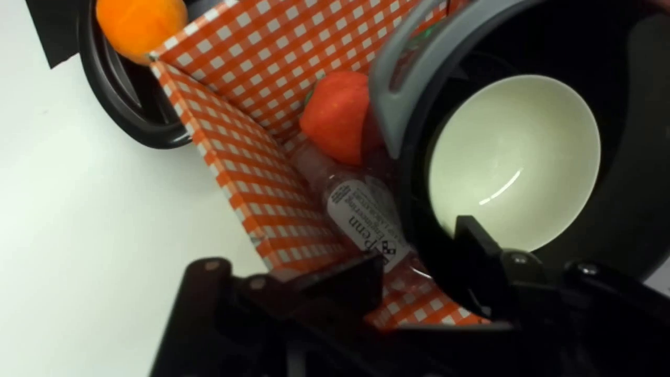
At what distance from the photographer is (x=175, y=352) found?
0.08 metres

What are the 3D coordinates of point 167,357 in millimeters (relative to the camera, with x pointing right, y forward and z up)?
(-35, 80, -35)

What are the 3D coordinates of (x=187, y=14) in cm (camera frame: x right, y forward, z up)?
(-10.1, 25.9, 11.7)

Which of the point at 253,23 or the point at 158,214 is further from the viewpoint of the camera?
the point at 158,214

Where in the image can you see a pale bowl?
(515, 162)

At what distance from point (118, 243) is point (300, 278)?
0.19 meters

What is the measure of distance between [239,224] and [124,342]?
102mm

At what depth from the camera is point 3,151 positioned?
283mm

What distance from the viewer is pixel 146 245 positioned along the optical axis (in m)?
0.25

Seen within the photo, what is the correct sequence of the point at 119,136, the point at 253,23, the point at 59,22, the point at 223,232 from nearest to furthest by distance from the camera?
the point at 253,23
the point at 223,232
the point at 119,136
the point at 59,22

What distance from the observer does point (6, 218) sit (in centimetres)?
27.1

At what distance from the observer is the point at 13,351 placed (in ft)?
0.82

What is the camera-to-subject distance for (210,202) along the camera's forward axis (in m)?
0.25

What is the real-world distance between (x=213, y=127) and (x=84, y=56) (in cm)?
16.5

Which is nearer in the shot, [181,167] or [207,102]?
[207,102]

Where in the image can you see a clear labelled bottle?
[361,214]

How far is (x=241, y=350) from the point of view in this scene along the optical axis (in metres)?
0.09

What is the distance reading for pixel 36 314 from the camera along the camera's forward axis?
25.3cm

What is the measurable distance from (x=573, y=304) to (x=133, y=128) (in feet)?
0.80
